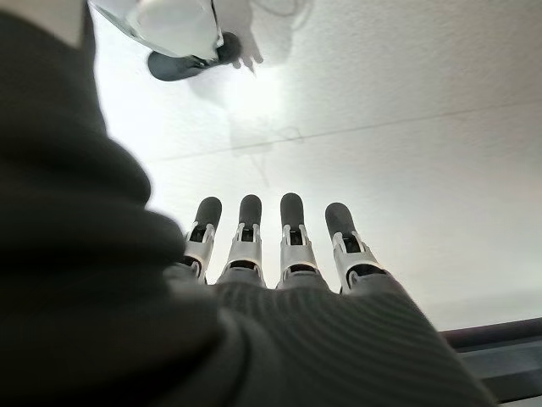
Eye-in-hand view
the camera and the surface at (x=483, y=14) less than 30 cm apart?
No
